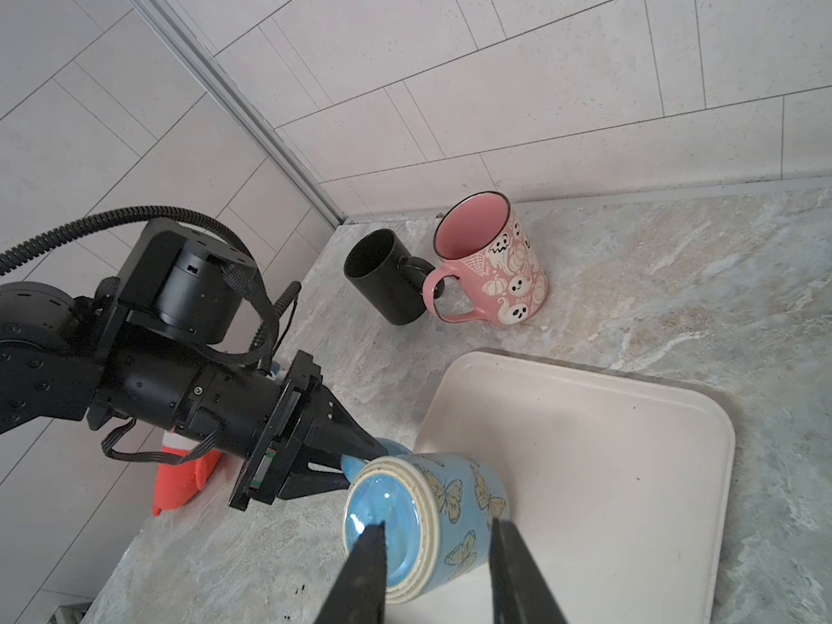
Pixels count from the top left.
If the blue mug at column 435, row 497 were put where the pink ghost mug at column 507, row 275 is and the pink ghost mug at column 507, row 275 where the blue mug at column 435, row 497 is, would the pink ghost mug at column 507, row 275 be moving away from the camera?
Answer: no
Suppose the image is a map with north at the bottom. Is the pink ghost mug at column 507, row 275 north of the blue mug at column 435, row 497?
Answer: no
If this photo were flipped upside down, would the blue mug at column 435, row 497 appear below the black mug at column 384, row 271?
Answer: no
Would a stick that only spans the distance from the camera to the black mug at column 384, row 271 be long enough to touch the blue mug at column 435, row 497 from the camera?
Answer: yes
